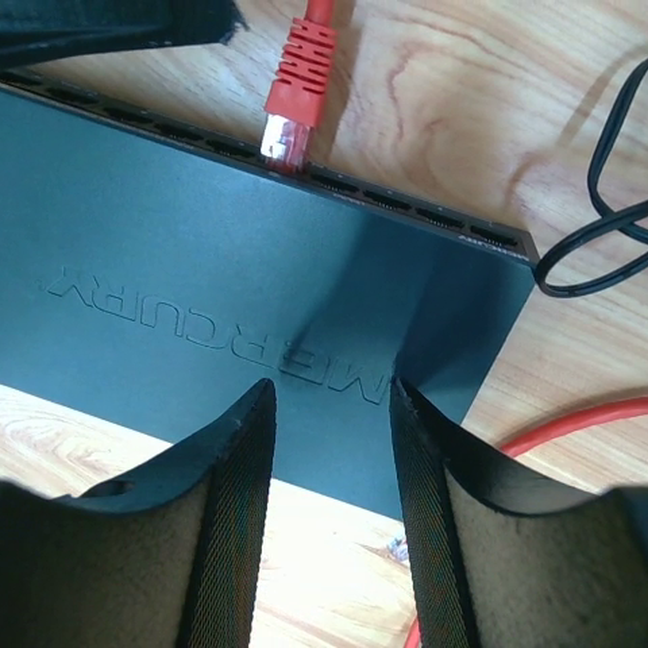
For the red plug @ (296, 97), what's the left/right correction for the gripper, in cm? Answer: 0.9 centimeters left.
What's the distance from my viewpoint to the red plug @ (296, 97), in cm? Answer: 12.5 centimeters.
